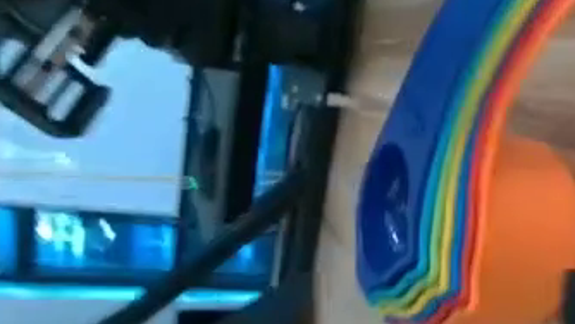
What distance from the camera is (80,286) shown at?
3195 mm

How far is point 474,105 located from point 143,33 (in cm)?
16.9

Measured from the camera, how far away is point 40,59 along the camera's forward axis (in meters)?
0.264

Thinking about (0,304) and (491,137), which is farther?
(0,304)

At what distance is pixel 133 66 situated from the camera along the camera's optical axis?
9.641 feet

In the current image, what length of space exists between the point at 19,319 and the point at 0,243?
1.340ft

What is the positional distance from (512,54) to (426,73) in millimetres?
34

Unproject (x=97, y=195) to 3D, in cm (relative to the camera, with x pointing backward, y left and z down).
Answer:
(-306.0, 94.4, 17.7)

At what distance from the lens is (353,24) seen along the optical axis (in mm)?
514

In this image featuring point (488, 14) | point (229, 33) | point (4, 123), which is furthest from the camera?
point (4, 123)

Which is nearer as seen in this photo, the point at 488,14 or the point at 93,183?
the point at 488,14

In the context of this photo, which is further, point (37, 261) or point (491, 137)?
point (37, 261)

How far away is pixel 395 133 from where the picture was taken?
0.664 feet

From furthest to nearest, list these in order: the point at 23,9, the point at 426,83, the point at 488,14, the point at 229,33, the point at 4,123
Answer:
the point at 4,123
the point at 229,33
the point at 23,9
the point at 426,83
the point at 488,14

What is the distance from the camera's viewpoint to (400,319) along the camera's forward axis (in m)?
0.194

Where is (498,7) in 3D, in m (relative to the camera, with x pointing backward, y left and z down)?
(-0.165, -0.065, -0.047)

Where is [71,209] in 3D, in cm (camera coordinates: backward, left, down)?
(-307.6, 107.4, 24.8)

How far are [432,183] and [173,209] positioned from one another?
301.7 cm

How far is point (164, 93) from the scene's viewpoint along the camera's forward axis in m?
2.976

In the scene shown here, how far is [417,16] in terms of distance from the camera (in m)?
0.376

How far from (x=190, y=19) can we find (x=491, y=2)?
0.152 metres

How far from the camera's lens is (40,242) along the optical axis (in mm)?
3132

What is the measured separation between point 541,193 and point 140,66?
290.2 cm
